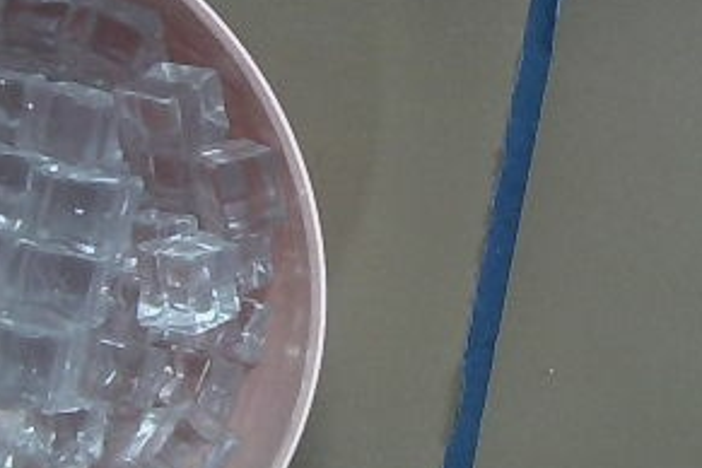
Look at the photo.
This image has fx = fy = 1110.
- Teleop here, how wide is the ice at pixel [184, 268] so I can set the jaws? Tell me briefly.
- Around 0.026 m, I'd say.
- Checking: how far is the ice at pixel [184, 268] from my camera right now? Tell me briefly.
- Roughly 0.321 m.
